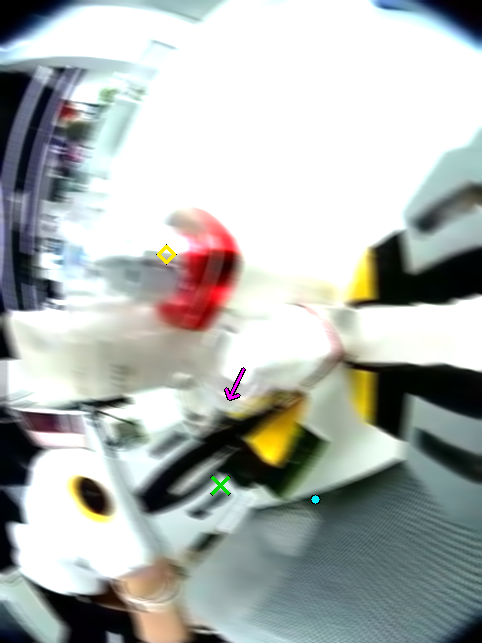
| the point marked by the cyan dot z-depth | 18.5 cm. |
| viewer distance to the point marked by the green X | 10.7 cm. |
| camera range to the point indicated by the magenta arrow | 8.0 cm. |
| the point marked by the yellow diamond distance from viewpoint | 6.2 cm. |
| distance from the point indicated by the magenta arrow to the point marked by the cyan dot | 20.5 cm. |
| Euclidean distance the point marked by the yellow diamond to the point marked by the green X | 11.7 cm. |
